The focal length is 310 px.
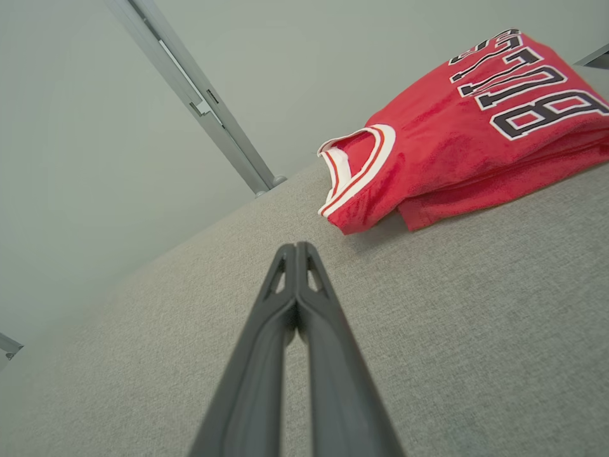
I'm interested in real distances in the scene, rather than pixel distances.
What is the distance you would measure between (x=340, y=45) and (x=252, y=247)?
52.6cm

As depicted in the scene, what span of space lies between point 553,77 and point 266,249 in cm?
27.9

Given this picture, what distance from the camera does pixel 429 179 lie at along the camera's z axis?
22.7 centimetres

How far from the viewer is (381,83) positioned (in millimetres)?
714

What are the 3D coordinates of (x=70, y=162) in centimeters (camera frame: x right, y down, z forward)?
(-53.4, -15.2, 67.2)

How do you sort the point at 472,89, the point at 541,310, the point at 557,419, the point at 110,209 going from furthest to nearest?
the point at 110,209 > the point at 472,89 > the point at 541,310 > the point at 557,419

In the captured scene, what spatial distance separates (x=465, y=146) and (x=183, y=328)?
301mm

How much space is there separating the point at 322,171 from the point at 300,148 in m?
0.362

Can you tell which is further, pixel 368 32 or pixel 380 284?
pixel 368 32

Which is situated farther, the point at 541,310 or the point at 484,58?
the point at 484,58

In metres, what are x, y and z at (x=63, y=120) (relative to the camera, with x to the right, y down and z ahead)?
(-0.515, -0.232, 0.624)

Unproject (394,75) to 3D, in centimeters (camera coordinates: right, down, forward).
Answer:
(20.1, -34.4, 70.9)

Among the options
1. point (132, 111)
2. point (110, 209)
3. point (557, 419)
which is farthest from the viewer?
point (110, 209)

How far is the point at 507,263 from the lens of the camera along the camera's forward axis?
201 millimetres

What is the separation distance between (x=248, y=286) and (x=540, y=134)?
0.858 ft

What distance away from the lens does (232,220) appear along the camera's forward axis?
1.476 ft

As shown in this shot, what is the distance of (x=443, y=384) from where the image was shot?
0.569 ft

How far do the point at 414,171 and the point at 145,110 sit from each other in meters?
0.632

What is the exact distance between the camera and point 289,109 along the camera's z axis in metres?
0.707

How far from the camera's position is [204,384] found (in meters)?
0.250

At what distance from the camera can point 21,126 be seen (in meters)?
0.613

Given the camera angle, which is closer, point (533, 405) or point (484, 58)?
point (533, 405)

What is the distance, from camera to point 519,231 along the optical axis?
211 mm
